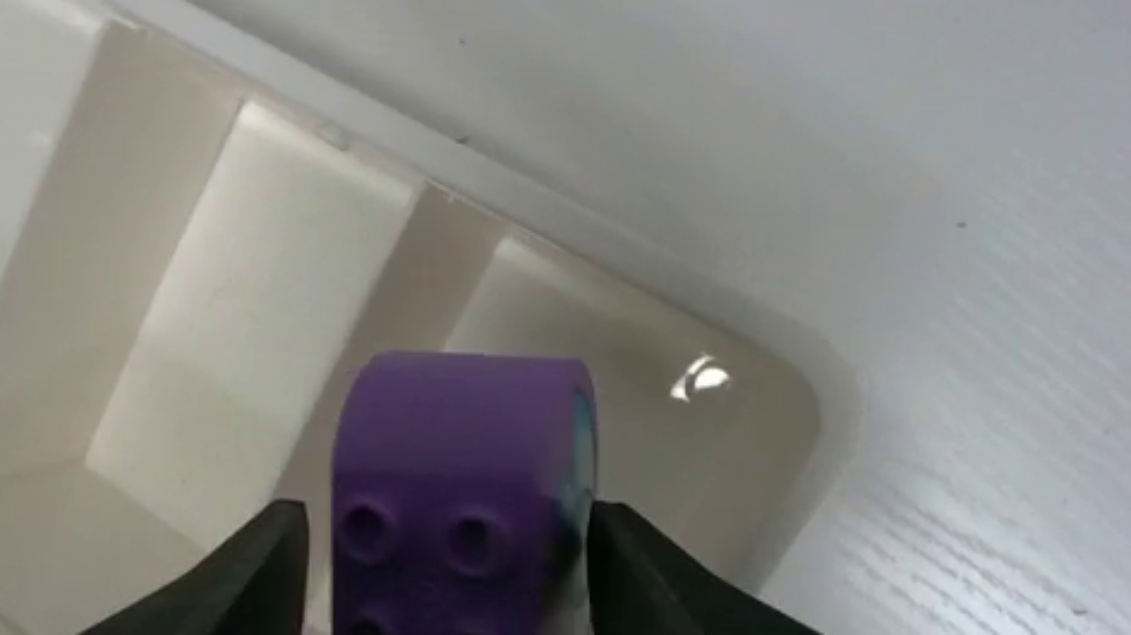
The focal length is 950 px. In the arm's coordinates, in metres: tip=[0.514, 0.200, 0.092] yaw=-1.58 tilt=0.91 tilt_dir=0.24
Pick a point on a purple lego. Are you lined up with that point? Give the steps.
Purple lego: pixel (463, 451)
Going straight down, the gripper lands at: (445, 522)
Offset right in the picture ≈ 0.006 m
Offset up in the picture ≈ 0.011 m
Picture right, in the arm's axes = (cos(yaw), sin(yaw)) = (cos(-1.58), sin(-1.58)) = (-0.009, -1.000)
Picture up, in the arm's axes = (-sin(yaw), cos(yaw)) = (1.000, -0.009)
Move = offset right × picture right + offset up × picture up = 0.006 × (-0.009, -1.000) + 0.011 × (1.000, -0.009) = (0.011, -0.006) m
Goal = tip + move = (0.514, 0.200) + (0.011, -0.006) = (0.525, 0.194) m
Length of the move = √(0.011² + (-0.006)²) = 0.013 m
Lined up (within 0.02 m)? 0.013 < 0.02, so yes
